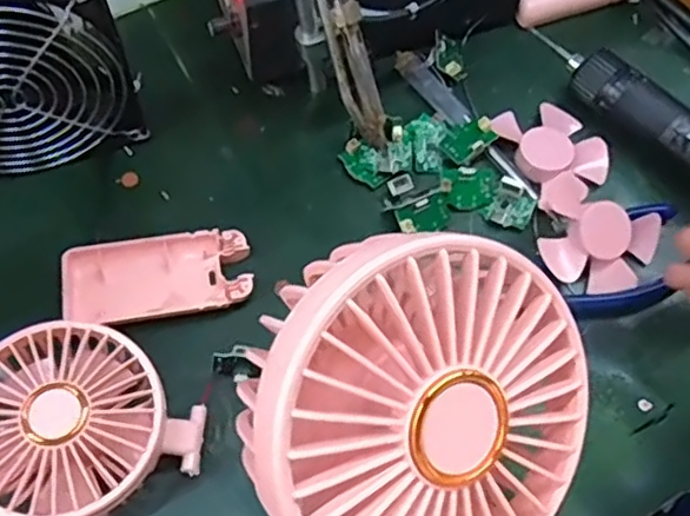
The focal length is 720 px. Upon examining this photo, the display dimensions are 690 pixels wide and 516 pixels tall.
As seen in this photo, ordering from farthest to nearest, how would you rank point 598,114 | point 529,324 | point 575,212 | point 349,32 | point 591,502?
point 598,114
point 575,212
point 591,502
point 349,32
point 529,324

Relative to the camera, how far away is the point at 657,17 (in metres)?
0.47

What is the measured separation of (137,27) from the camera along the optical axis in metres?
0.46

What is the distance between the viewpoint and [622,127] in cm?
42.7

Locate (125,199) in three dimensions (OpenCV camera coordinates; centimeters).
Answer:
(-12.5, -3.3, 41.3)

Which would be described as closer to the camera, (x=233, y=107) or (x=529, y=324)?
(x=529, y=324)

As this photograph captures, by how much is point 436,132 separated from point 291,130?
0.282 ft

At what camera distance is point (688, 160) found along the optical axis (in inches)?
16.17

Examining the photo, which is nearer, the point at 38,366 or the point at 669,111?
the point at 38,366

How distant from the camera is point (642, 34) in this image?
1.557 feet

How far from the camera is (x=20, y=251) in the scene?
1.305 ft

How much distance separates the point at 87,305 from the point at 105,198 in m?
0.07

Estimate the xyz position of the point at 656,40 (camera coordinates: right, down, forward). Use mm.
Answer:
(203, -142, 472)

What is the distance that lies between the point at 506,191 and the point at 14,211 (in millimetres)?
278

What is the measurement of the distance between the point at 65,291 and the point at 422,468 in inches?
10.47

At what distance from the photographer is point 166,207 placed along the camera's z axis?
0.41 meters

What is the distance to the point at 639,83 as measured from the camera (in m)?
0.42

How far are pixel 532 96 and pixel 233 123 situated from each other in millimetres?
185

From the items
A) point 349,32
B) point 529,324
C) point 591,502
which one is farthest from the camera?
point 591,502

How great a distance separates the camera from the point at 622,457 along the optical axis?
356 millimetres

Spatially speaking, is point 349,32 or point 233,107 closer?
point 349,32

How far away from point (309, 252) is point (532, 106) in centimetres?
16.9

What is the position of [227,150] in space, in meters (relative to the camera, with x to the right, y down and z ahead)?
(-0.069, -0.064, 0.426)
